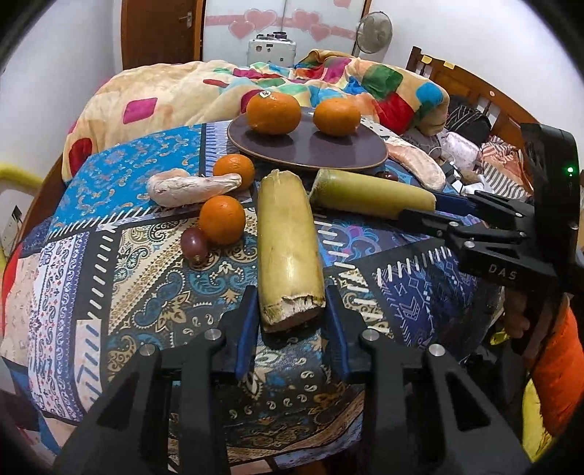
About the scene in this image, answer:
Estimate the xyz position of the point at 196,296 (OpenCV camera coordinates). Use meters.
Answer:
(-0.059, 0.037, 0.126)

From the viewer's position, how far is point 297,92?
1.719 feet

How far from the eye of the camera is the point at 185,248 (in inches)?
5.28

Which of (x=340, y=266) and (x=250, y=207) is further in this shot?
(x=250, y=207)

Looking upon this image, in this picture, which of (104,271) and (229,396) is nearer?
(229,396)

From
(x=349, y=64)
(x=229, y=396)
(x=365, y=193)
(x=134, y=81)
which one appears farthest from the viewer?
(x=349, y=64)

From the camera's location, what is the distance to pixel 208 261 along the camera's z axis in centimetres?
14.5

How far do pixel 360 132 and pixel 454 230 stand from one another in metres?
0.218

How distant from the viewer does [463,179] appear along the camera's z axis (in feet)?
2.298

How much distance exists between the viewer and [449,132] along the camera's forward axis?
758 mm

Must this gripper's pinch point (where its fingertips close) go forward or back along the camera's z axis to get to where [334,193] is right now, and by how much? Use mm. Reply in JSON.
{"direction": "forward", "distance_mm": 38}

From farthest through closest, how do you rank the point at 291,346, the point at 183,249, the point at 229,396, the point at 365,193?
the point at 365,193, the point at 183,249, the point at 291,346, the point at 229,396

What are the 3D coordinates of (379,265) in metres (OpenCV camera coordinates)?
(0.063, 0.022, 0.155)

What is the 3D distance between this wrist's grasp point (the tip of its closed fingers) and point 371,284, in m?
0.055

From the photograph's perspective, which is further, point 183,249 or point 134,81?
point 134,81

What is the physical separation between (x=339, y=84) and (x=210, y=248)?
86.9 centimetres

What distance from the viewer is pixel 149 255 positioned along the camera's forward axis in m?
0.139

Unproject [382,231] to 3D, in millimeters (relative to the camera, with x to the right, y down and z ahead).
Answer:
(76, -4, 180)

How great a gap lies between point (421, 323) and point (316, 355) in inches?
3.03

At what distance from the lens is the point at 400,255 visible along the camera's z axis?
164mm

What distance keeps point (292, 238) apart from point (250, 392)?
0.284 ft

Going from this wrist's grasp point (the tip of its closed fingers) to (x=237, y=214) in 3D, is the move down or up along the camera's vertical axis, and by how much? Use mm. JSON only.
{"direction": "up", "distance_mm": 49}

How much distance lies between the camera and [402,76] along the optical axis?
0.539 meters

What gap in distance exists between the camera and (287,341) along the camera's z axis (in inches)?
4.49

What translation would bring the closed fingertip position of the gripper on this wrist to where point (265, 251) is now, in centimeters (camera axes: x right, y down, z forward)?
(-1.5, -2.6, -0.9)

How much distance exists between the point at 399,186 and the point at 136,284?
21.7 cm

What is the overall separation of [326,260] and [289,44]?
1.791 metres
